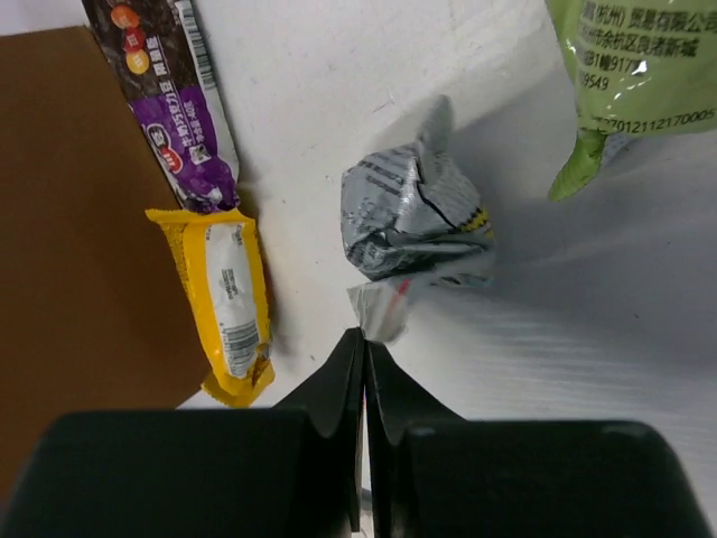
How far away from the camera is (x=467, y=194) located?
4.30 inches

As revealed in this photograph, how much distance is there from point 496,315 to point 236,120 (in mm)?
128

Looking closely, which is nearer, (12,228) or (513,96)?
(513,96)

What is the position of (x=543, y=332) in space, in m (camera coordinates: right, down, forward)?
(0.053, 0.017, 0.133)

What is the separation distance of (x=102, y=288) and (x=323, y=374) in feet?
0.619

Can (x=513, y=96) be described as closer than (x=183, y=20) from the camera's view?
Yes

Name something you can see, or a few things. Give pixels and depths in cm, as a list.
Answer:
- green wrapper (639, 67): 6.1 cm
- crumpled grey wrapper (420, 219): 10.3 cm

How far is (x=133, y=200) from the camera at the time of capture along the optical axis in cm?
24.1

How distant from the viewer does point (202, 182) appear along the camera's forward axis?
17.9cm

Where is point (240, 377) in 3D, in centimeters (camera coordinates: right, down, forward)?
(-6.7, 5.3, 23.0)

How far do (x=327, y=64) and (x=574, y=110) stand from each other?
0.246 ft

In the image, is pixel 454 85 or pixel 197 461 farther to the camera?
pixel 454 85

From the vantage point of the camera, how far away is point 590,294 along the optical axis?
0.381 ft

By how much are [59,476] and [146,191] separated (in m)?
0.246

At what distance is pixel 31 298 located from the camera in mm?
212

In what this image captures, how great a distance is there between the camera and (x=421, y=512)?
0.098 ft

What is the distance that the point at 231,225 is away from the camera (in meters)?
0.204

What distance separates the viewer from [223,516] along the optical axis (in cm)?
3.0
